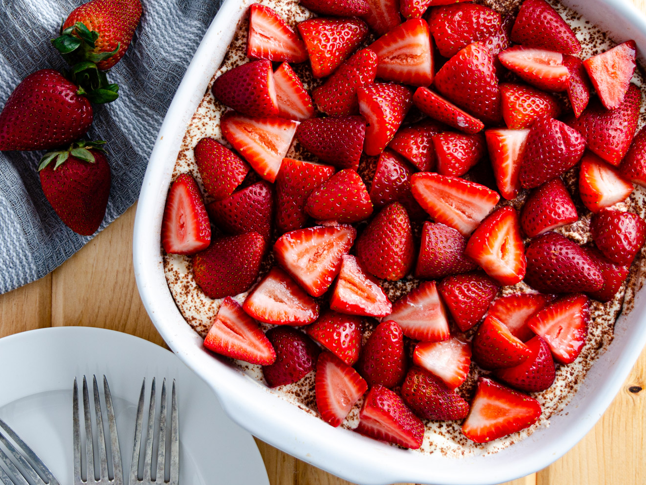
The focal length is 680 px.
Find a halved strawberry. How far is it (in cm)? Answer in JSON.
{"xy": [454, 200], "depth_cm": 31.1}
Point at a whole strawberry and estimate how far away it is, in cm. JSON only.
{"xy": [77, 185], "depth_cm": 33.4}
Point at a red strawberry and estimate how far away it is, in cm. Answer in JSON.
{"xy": [43, 114], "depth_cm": 32.6}
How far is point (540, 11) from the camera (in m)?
0.312
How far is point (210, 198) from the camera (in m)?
0.319
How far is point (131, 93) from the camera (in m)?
0.353
